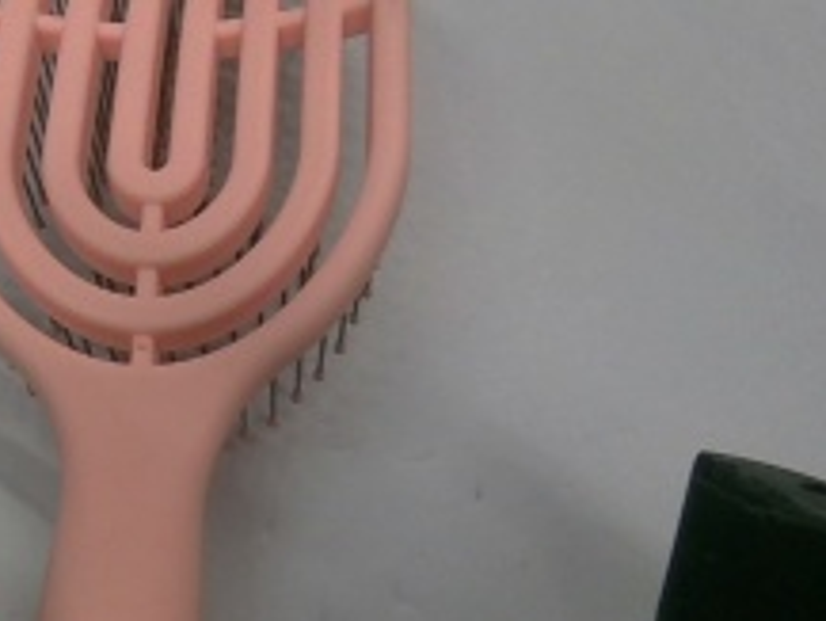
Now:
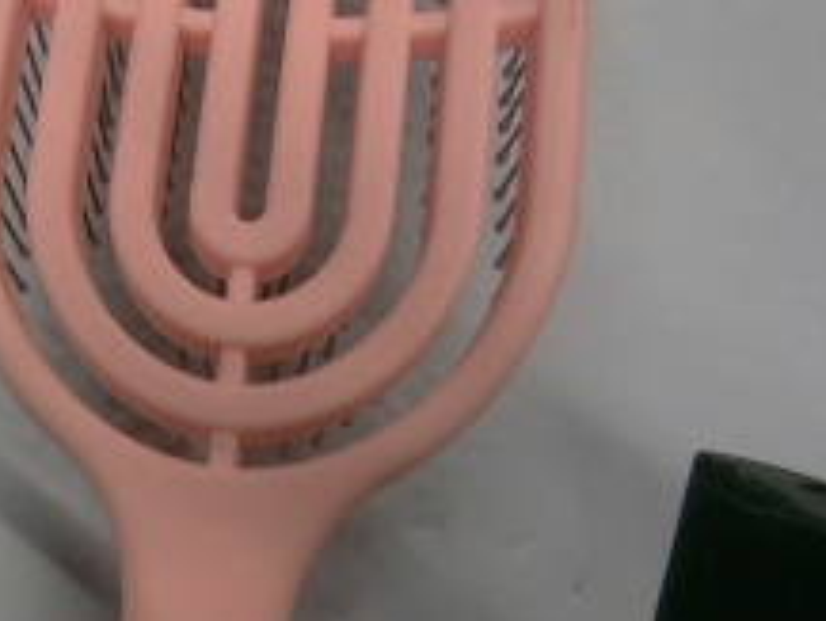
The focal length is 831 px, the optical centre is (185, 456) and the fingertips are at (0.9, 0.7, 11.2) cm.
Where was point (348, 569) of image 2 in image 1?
[272, 487]
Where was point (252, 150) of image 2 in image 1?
[158, 122]
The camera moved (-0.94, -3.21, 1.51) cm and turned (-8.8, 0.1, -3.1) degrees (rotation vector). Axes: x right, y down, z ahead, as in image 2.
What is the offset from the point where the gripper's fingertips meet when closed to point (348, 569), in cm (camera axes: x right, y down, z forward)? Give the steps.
Match in image 1: (272, 487)
Lens distortion: small
With the camera's turn undone = (272, 487) rotated by (8.8, -0.1, 3.1) degrees = (273, 364)
Shift in y = 364 - 569 = -205 px
Pixels from centre = 364 - 456 = -92 px
Depth = (focal length · move down - pixels from centre · move ahead) / shift = (831 · (-3.21) - (-92) · 1.51) / (-205) = (-2667.51 - (-138.92)) / (-205) = -2528.59 / (-205) = 12.3 cm
Right of the camera = (x - centre x) · depth / focal length = (348 - 185) · 12.3 / 831 = 2.4 cm
Down from the camera = (y - centre y) · depth / focal length = (569 - 456) · 12.3 / 831 = 1.7 cm
Offset = (right, down, depth) - fingertips = (2.4, 1.7, 12.3) - (0.9, 0.7, 11.2) = (1.5, 1.0, 1.1) cm
Between the fingers? maybe
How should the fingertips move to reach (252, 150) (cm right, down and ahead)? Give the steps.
Match in image 1: (158, 122)
Lens distortion: small
With the camera's turn undone = (158, 122) rotated by (8.8, -0.1, 3.1) degrees = (178, -38)
Shift in y = -38 - 150 = -188 px
Pixels from centre = -38 - 456 = -494 px
Depth = (focal length · move down - pixels from centre · move ahead) / shift = (831 · (-3.21) - (-494) · 1.51) / (-188) = (-2667.51 - (-745.94)) / (-188) = -1921.57 / (-188) = 10.2 cm
Right of the camera = (x - centre x) · depth / focal length = (252 - 185) · 10.2 / 831 = 0.8 cm
Down from the camera = (y - centre y) · depth / focal length = (150 - 456) · 10.2 / 831 = -3.8 cm
Offset = (right, down, depth) - fingertips = (0.8, -3.8, 10.2) - (0.9, 0.7, 11.2) = (-0.1, -4.5, -1.0) cm
Between the fingers? no
